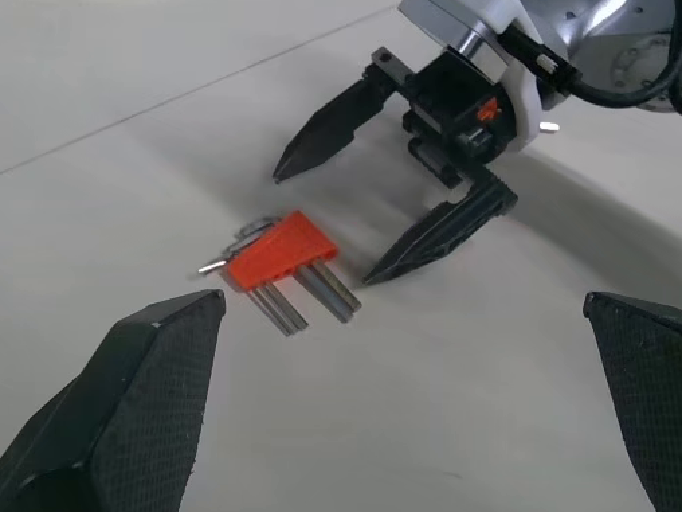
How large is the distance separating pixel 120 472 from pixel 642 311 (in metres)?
0.078

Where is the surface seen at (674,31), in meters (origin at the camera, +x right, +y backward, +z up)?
(0.143, -0.221, 0.096)

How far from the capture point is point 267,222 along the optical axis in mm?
258

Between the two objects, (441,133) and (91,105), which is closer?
(441,133)

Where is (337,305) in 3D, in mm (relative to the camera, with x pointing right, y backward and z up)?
(-1, -233, -22)

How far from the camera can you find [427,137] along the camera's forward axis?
0.834 ft

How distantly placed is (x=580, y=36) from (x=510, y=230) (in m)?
0.099

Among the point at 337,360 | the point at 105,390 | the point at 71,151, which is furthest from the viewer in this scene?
the point at 71,151

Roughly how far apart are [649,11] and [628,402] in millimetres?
219

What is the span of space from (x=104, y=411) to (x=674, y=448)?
77 mm

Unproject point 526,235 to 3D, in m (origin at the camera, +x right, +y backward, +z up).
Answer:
(0.100, -0.282, 0.011)

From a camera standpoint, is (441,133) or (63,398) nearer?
(63,398)

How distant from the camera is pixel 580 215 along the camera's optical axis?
30.3 cm

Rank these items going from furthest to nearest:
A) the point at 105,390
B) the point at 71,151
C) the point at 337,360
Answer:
the point at 71,151 > the point at 337,360 > the point at 105,390

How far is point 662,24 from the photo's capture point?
9.05 inches

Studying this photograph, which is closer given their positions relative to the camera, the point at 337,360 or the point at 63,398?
the point at 63,398

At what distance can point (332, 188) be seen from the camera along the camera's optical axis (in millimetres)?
284

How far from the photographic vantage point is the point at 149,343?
0.072 metres

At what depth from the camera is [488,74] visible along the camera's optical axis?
226mm

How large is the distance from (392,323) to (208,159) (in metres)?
0.135

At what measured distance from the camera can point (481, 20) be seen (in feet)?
0.657

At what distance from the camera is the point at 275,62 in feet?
1.193

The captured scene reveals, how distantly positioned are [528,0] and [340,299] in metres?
0.168
